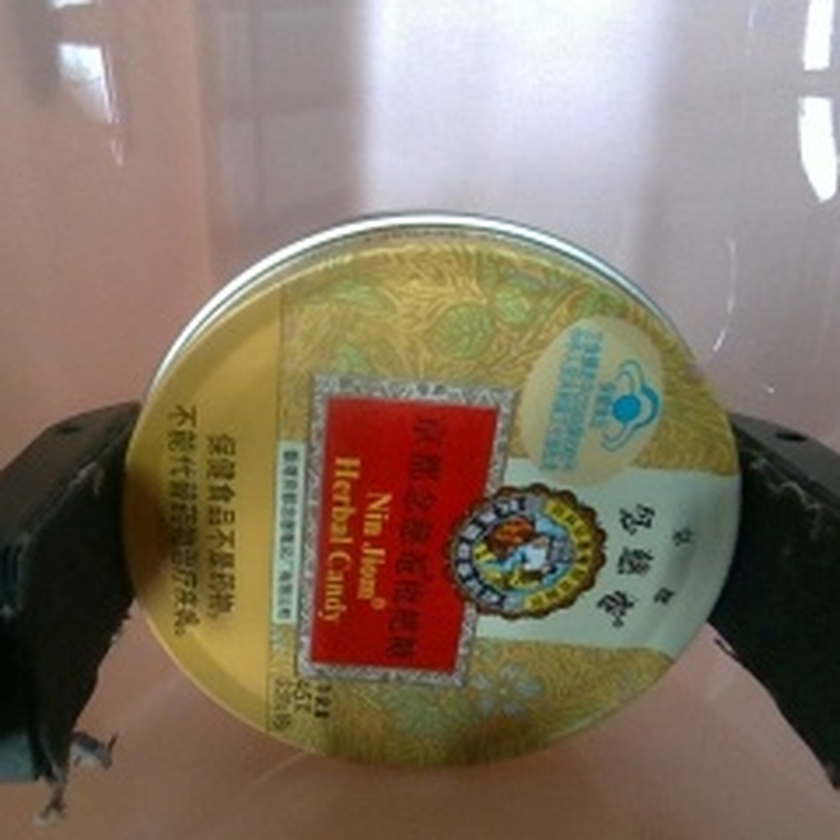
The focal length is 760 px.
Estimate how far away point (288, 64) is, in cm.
16.1
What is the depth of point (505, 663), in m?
0.090
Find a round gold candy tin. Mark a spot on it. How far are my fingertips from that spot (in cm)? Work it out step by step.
Where the fingertips would meet: at (397, 478), depth ~ 11.2 cm
Round gold candy tin: at (428, 509), depth ~ 8.3 cm
Forward = object depth - fingertip depth = 8.3 - 11.2 = -2.9 cm
Right of the fingertips ~ 0.1 cm
Down from the fingertips ~ 0.1 cm
Total distance = sqrt(forward**2 + right**2 + down**2) = sqrt((-2.9)**2 + 0.1**2 + 0.1**2) = 2.9 cm
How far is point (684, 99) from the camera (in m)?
0.152
